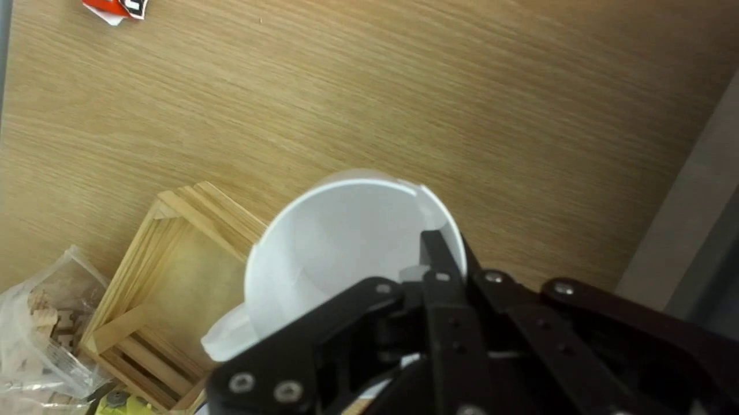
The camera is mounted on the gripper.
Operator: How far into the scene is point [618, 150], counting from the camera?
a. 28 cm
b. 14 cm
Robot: a
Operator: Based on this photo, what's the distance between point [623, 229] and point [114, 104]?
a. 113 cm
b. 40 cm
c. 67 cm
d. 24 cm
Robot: b
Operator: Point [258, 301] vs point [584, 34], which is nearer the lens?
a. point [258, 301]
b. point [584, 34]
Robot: a
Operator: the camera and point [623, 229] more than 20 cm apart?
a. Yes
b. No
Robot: a
